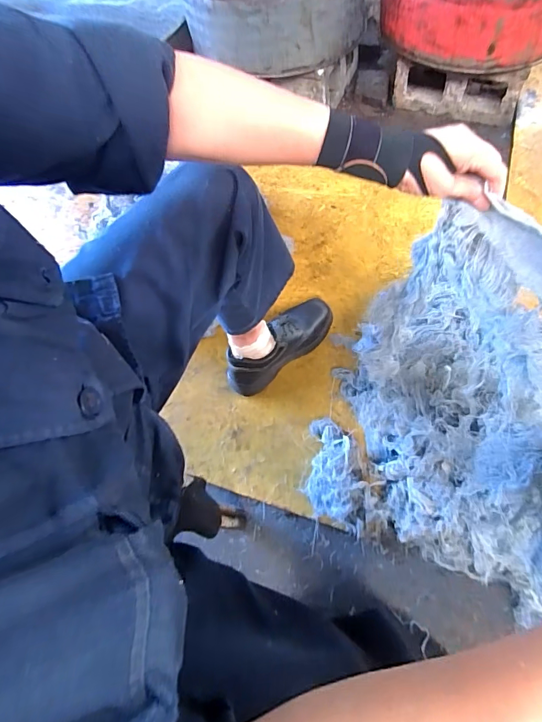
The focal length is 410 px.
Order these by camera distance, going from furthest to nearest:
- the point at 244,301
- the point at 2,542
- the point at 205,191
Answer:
the point at 244,301, the point at 205,191, the point at 2,542

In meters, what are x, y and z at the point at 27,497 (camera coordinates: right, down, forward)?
(-0.118, 0.063, 0.236)

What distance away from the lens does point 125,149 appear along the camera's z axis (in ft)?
0.947

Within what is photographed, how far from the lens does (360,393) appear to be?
805mm

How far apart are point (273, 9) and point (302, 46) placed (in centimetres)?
13.7

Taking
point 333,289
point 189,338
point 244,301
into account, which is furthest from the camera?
point 333,289

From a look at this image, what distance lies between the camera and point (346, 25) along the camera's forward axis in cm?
101.1

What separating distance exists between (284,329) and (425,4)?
0.918 meters

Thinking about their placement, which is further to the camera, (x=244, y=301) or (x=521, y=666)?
(x=244, y=301)

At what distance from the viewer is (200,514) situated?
2.077 ft

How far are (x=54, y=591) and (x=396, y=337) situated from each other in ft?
1.593

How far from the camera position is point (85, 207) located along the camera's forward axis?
3.898ft

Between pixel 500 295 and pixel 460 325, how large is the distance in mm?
350

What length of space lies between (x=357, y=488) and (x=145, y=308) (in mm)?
474

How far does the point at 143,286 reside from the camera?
1.642 ft

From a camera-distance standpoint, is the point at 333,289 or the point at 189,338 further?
the point at 333,289

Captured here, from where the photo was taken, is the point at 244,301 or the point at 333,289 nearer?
the point at 244,301

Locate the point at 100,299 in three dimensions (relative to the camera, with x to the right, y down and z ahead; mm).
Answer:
(-189, -78, 487)

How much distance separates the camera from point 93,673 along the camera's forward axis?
0.208 metres

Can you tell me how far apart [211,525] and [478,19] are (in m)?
1.224

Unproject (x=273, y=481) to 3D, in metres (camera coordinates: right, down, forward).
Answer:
(0.014, 0.211, 0.812)

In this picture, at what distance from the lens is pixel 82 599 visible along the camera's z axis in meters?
0.205

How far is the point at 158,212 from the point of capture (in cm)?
48.9
